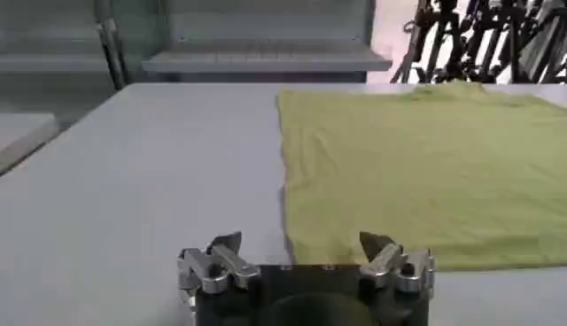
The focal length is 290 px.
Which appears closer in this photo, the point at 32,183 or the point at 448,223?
the point at 448,223

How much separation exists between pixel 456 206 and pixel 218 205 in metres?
0.233

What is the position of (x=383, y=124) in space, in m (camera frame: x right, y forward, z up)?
(0.153, 0.452, 0.065)

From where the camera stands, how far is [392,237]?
0.250 m

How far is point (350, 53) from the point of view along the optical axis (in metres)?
1.179

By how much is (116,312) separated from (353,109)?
0.436 metres

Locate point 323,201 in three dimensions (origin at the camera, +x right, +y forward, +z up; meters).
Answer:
(0.039, 0.289, -0.034)

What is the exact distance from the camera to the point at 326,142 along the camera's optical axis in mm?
400

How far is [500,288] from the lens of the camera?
20.9 centimetres

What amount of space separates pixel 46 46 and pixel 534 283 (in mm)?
1616

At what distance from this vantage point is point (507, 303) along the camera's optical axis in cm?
19.9

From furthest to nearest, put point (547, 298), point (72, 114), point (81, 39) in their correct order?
point (72, 114) → point (81, 39) → point (547, 298)

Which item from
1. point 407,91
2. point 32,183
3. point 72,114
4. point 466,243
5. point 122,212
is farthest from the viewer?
point 72,114

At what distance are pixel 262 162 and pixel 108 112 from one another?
0.308m

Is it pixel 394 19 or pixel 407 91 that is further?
pixel 394 19

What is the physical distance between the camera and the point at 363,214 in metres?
0.273

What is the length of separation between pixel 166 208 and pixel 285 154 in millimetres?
155

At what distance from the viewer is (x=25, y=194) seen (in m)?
0.295

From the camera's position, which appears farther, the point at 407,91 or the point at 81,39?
the point at 81,39

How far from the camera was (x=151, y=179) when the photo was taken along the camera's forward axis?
12.61 inches

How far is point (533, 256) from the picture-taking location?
0.234 m

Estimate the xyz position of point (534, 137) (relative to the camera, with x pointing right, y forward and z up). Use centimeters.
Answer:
(36.2, 41.9, 4.2)

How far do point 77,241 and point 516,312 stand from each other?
0.334m
